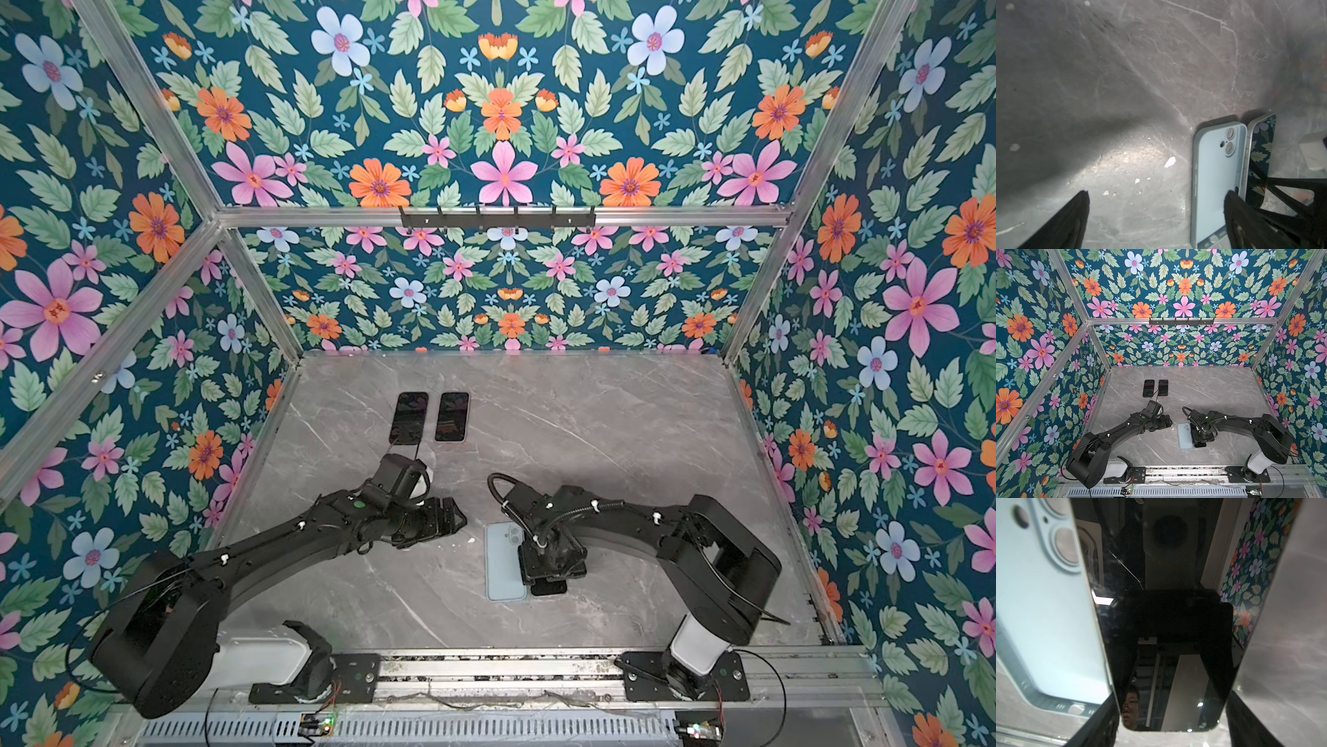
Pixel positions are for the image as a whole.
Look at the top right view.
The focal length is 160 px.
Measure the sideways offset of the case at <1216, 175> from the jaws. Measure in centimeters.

right 7.5 centimeters

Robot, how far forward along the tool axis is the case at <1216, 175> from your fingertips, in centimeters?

7.9 centimeters

